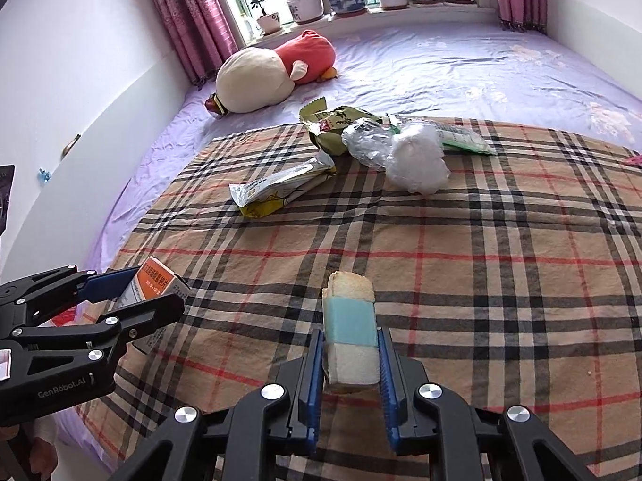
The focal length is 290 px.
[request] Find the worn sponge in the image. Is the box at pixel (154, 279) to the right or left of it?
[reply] left
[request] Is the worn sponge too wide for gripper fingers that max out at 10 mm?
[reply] yes
